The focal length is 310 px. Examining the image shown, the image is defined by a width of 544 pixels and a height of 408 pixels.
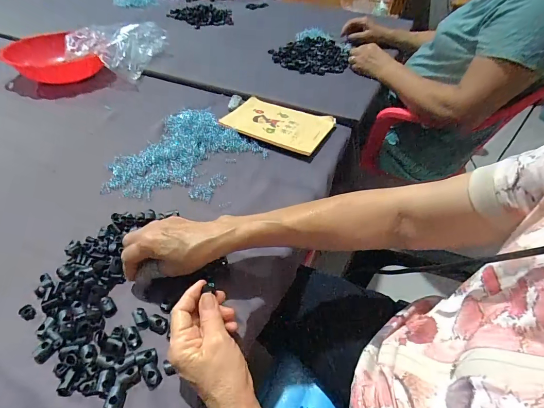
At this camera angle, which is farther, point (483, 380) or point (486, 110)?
point (486, 110)

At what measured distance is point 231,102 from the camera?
70.9cm

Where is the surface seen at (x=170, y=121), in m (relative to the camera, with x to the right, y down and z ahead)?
(-0.213, -0.171, 0.635)

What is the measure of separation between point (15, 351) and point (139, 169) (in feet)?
1.002

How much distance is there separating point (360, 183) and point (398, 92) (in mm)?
258

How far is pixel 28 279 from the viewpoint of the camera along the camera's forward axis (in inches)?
15.00

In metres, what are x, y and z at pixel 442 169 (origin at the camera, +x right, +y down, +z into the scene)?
(0.463, -0.094, 0.849)

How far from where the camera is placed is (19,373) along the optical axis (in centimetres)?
30.9

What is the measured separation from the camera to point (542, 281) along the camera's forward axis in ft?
0.713

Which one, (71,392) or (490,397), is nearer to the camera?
(490,397)

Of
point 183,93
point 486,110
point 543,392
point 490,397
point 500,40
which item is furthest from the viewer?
point 183,93

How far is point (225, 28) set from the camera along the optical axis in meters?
1.125

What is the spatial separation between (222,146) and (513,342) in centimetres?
50.2

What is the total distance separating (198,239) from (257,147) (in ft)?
0.996

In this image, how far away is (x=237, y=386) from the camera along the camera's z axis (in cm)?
26.3

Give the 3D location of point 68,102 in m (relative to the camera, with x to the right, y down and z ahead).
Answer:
(-0.471, -0.235, 0.697)

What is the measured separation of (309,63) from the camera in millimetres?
848

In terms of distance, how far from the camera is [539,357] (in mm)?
208

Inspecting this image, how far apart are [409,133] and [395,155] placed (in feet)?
0.231

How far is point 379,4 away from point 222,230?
2570mm

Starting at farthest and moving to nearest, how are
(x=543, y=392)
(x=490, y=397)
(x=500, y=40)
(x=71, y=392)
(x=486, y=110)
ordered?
1. (x=486, y=110)
2. (x=500, y=40)
3. (x=71, y=392)
4. (x=490, y=397)
5. (x=543, y=392)

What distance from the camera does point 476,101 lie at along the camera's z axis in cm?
63.1

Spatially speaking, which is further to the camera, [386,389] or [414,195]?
[414,195]
